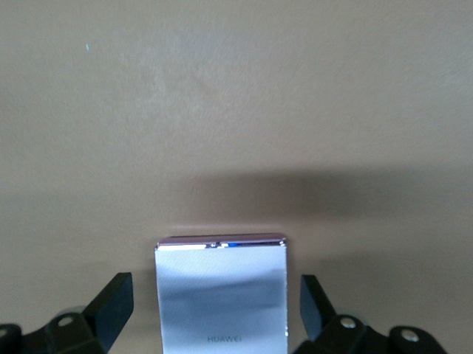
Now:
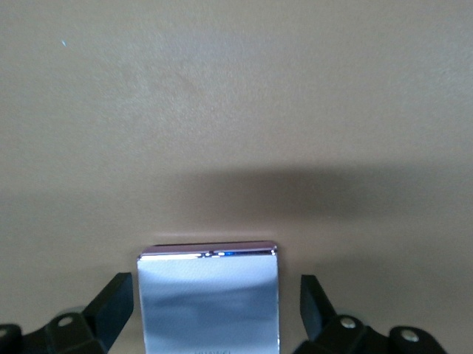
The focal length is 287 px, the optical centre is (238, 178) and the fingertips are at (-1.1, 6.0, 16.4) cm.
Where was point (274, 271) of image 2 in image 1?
[283, 262]
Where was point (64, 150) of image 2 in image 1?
[86, 147]
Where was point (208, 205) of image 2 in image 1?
[221, 199]
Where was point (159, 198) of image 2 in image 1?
[174, 192]
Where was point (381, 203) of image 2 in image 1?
[384, 198]
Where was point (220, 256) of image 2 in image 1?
[232, 246]
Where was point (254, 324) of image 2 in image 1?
[263, 313]
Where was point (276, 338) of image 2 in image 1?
[284, 327]
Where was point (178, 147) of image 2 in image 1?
[193, 145]
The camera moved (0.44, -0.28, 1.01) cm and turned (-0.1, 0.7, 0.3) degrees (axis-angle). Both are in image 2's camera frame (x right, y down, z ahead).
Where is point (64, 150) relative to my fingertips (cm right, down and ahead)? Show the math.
Same point in image 1: (86, 147)
Lens distortion: small
Without the rotation = (86, 147) rotated by (0.1, -0.7, -0.3) degrees = (81, 147)
Parallax in x = 81 - 64 = 17 px
Pixels from centre = 81 - 238 = -157 px
Depth = (focal length * move right - pixels from centre * move ahead) / parallax = (287 * 0.44 - (-157) * 1.01) / 17 = (126.28 - (-158.57)) / 17 = 284.85 / 17 = 16.8 cm
Right of the camera = (x - centre x) * depth / focal length = (64 - 238) * 16.8 / 287 = -10.2 cm
Down from the camera = (y - centre y) * depth / focal length = (150 - 178) * 16.8 / 287 = -1.6 cm
From the fingertips = (right, down, depth) - fingertips = (-10.2, -1.6, 16.8) - (-1.1, 6.0, 16.4) = (-9.1, -7.6, 0.4) cm
Between the fingers? no
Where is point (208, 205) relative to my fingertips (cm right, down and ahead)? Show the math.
Same point in image 1: (221, 199)
Lens distortion: small, but the parallax is too slight for a reliable depth
Estimated depth ~ 16.2 cm
Right of the camera = (x - centre x) * depth / focal length = (208 - 238) * 16.2 / 287 = -1.7 cm
Down from the camera = (y - centre y) * depth / focal length = (205 - 178) * 16.2 / 287 = 1.5 cm
From the fingertips = (right, down, depth) - fingertips = (-1.7, 1.5, 16.2) - (-1.1, 6.0, 16.4) = (-0.6, -4.5, -0.2) cm
Between the fingers? no
